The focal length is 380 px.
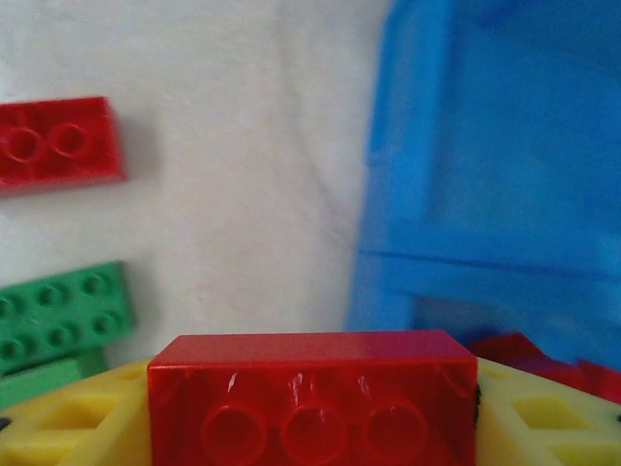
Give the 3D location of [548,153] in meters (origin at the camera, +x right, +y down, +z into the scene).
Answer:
(0.144, -0.048, 0.224)

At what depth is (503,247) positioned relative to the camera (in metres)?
0.11

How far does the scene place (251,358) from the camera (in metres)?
0.07

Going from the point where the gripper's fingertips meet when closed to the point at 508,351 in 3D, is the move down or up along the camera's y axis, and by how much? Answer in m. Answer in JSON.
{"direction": "down", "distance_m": 0.023}

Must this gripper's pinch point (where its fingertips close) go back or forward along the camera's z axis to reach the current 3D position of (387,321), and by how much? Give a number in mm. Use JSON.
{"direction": "forward", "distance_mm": 48}

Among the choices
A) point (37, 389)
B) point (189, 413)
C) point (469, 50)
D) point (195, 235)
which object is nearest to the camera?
point (189, 413)

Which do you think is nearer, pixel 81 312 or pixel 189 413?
pixel 189 413

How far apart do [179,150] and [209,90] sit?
33 millimetres

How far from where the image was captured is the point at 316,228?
0.632ft

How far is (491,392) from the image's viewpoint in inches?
2.82

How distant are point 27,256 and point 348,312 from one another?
0.14m

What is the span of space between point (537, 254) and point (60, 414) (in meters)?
0.12

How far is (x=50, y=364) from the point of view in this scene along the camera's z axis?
142 millimetres

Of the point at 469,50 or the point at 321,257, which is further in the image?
the point at 469,50

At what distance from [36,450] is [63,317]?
0.10 m

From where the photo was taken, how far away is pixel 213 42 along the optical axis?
184mm

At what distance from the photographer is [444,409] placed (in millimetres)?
71

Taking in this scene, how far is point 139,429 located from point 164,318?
0.11 metres

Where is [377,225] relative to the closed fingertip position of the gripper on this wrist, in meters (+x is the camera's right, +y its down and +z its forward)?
(0.027, -0.038, 0.056)

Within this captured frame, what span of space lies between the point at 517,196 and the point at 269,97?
15.0cm

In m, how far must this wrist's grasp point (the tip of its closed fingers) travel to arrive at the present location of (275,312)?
0.10

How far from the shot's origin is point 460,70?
21.3 cm

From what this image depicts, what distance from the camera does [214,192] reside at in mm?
181

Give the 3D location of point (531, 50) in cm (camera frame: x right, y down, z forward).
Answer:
(13.3, -10.8, 22.3)

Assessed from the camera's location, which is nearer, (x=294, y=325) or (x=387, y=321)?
(x=387, y=321)

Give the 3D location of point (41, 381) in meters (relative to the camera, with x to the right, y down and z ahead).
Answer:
(-0.096, 0.053, 0.136)

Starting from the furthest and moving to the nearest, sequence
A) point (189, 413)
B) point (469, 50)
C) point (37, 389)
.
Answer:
1. point (469, 50)
2. point (37, 389)
3. point (189, 413)
